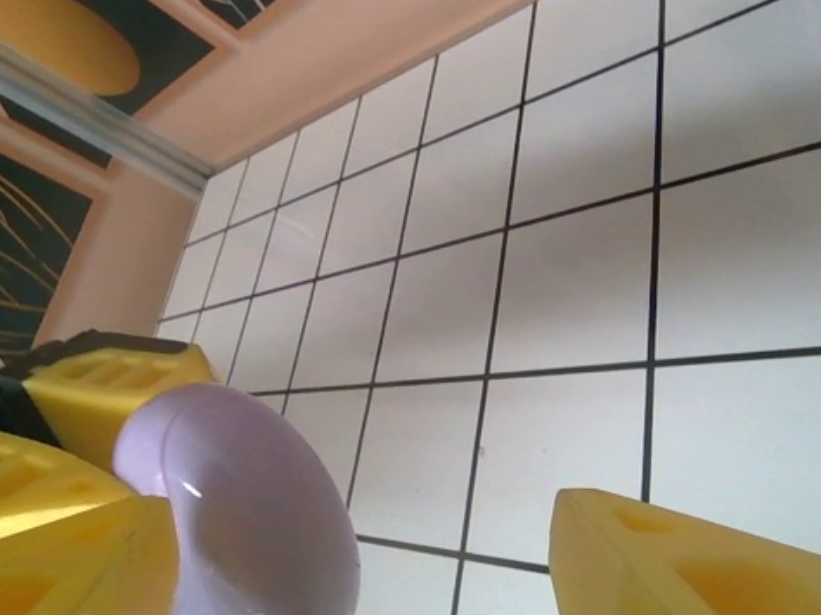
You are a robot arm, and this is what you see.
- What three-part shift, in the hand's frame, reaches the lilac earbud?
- 0.014 metres left, then 0.010 metres down, then 0.004 metres forward
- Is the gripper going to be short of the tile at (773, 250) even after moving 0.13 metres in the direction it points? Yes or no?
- yes
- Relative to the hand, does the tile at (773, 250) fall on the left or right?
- right
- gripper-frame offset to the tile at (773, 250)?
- 0.190 metres right, then 0.055 metres down, then 0.213 metres forward
